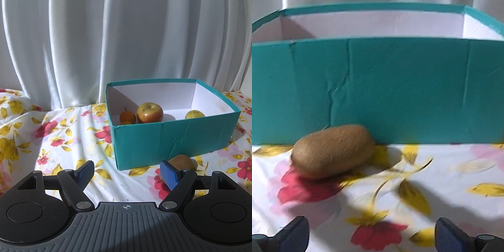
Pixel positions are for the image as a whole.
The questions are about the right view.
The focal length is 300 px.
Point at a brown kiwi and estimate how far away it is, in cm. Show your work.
Location: (333, 151)
Endpoints: (291, 163), (374, 140)
Apparent size = √((374 - 291)² + (163 - 140)²) = 86 px
Actual size ≈ 7.3 cm
Distance from the camera = focal length × actual size / apparent size = 300 × 7.3 / 86 = 25.5 cm
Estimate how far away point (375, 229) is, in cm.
21.0
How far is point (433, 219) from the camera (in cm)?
21.5
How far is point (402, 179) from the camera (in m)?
0.252
